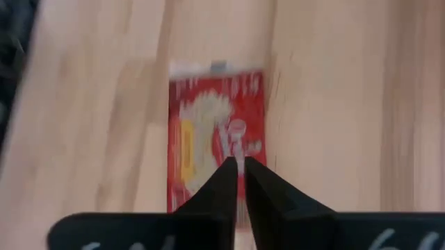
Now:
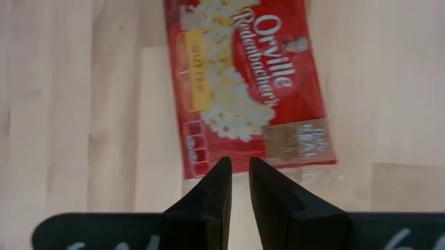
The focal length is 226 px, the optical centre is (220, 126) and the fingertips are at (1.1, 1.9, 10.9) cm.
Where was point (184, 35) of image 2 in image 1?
[180, 125]
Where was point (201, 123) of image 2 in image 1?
[183, 189]
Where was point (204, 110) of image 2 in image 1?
[187, 180]
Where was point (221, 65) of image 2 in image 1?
[203, 151]
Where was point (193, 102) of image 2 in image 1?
[181, 173]
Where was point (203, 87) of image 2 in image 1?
[190, 164]
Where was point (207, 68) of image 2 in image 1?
[194, 150]
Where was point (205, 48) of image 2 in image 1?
[194, 137]
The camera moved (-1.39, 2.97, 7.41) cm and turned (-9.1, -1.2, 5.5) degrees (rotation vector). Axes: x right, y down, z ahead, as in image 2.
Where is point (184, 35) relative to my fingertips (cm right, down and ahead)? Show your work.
In image 1: (180, 125)
Lens distortion: small
Corrected for the turn = (180, 125) rotated by (9.1, 1.2, -5.5) degrees = (183, 93)
Shift in y = 93 - 35 = 58 px
Pixels from centre = 93 - 126 = -33 px
Depth = (focal length * move down - pixels from centre * move ahead) / shift = (226 * 2.97 - (-33) * 7.41) / 58 = (671.22 - (-244.53)) / 58 = 915.75 / 58 = 15.8 cm
Right of the camera = (x - centre x) * depth / focal length = (184 - 220) * 15.8 / 226 = -2.5 cm
Down from the camera = (y - centre y) * depth / focal length = (35 - 126) * 15.8 / 226 = -6.4 cm
From the fingertips = (right, down, depth) - fingertips = (-2.5, -6.4, 15.8) - (1.1, 1.9, 10.9) = (-3.6, -8.3, 4.9) cm
If I closed now, would that point be between the fingertips? no
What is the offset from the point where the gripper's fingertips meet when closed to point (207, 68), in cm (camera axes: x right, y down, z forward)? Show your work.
In image 1: (194, 150)
Lens distortion: small
Corrected for the turn = (194, 150) rotated by (9.1, 1.2, -5.5) degrees = (200, 116)
Shift in y = 116 - 68 = 48 px
Pixels from centre = 116 - 126 = -10 px
Depth = (focal length * move down - pixels from centre * move ahead) / shift = (226 * 2.97 - (-10) * 7.41) / 48 = (671.22 - (-74.1)) / 48 = 745.32 / 48 = 15.5 cm
Right of the camera = (x - centre x) * depth / focal length = (207 - 220) * 15.5 / 226 = -0.9 cm
Down from the camera = (y - centre y) * depth / focal length = (68 - 126) * 15.5 / 226 = -4.0 cm
From the fingertips = (right, down, depth) - fingertips = (-0.9, -4.0, 15.5) - (1.1, 1.9, 10.9) = (-2.0, -5.9, 4.6) cm
If I closed now, would that point be between the fingertips? no
